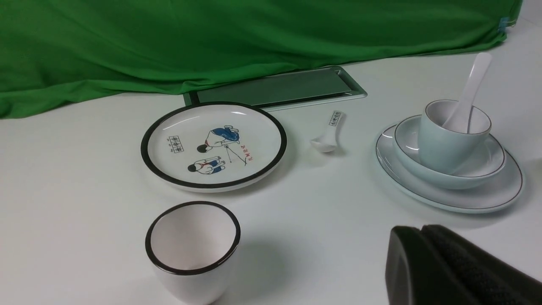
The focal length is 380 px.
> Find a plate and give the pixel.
<487, 201>
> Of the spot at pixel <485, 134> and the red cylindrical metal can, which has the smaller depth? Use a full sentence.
I don't see a red cylindrical metal can.
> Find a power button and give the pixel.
This image doesn't seem to have a power button in it.
